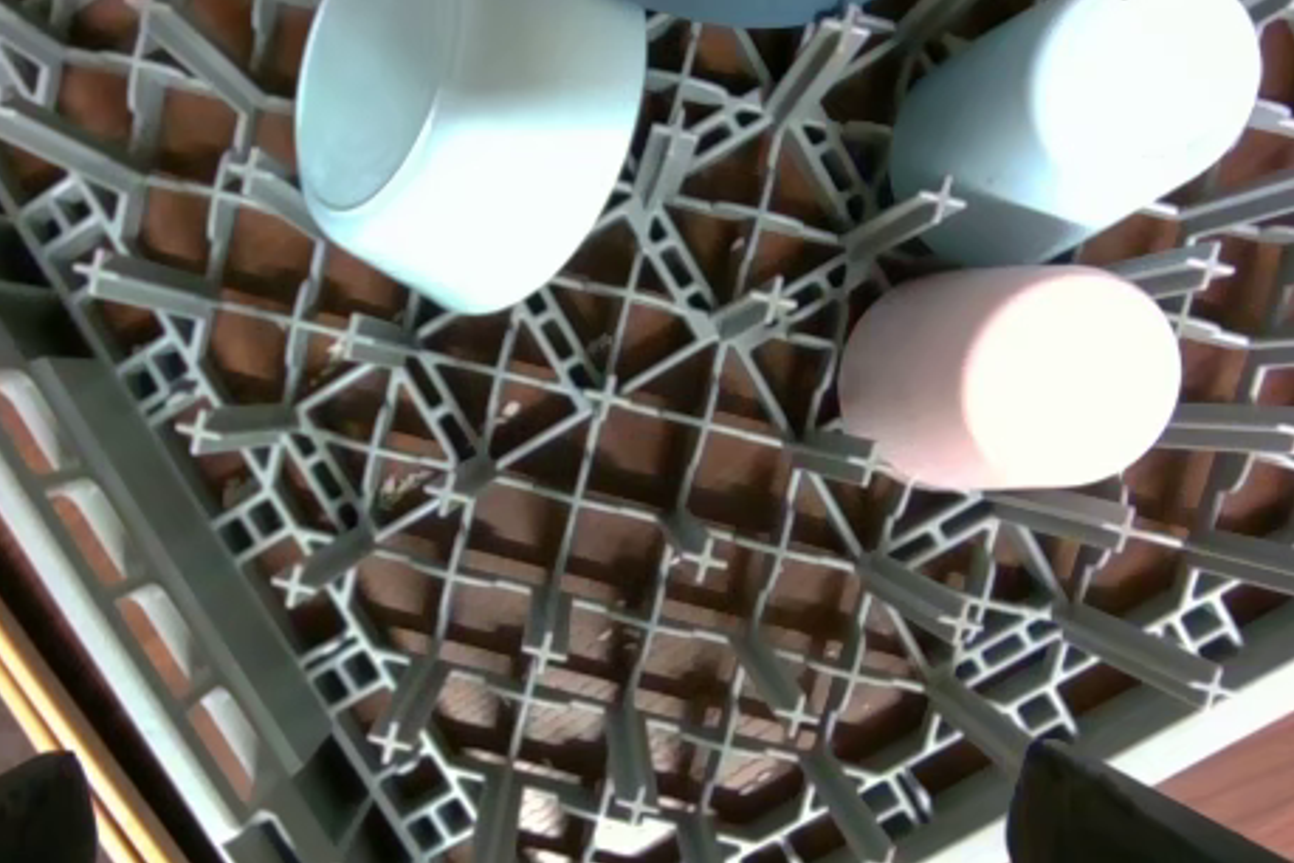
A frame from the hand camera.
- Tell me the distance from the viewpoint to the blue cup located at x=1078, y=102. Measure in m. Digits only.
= 0.233
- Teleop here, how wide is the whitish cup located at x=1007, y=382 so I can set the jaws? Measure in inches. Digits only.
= 2.4
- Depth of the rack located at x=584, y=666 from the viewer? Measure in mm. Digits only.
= 356
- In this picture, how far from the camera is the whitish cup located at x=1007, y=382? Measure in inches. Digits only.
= 9.4
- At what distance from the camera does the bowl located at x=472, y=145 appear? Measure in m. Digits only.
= 0.229
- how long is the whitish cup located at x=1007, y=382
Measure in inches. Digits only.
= 4.0
